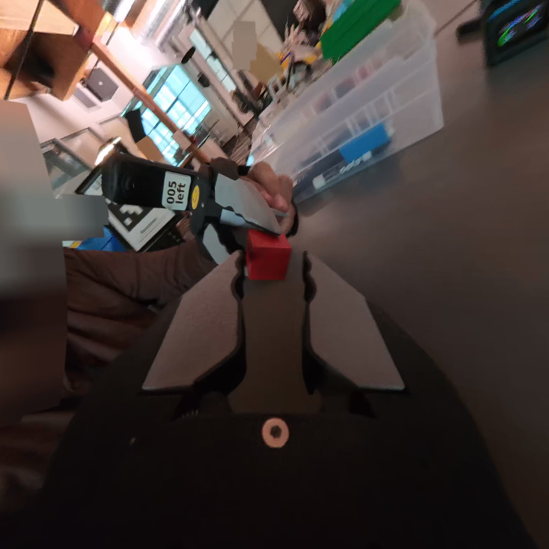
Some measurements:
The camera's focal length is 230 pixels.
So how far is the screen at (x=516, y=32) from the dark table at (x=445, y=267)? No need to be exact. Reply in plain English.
A string stretched from the screen at (x=516, y=32) to the dark table at (x=445, y=267) would measure 31 cm.
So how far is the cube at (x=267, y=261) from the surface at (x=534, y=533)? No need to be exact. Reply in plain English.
A string stretched from the cube at (x=267, y=261) to the surface at (x=534, y=533) would measure 17 cm.
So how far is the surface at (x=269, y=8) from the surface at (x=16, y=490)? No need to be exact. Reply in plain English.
A string stretched from the surface at (x=269, y=8) to the surface at (x=16, y=490) would measure 753 cm.
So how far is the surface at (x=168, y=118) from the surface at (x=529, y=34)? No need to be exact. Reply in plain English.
A string stretched from the surface at (x=168, y=118) to the surface at (x=529, y=34) would measure 555 cm.
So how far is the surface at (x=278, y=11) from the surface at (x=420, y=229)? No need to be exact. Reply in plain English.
A string stretched from the surface at (x=278, y=11) to the surface at (x=420, y=229) would measure 714 cm.
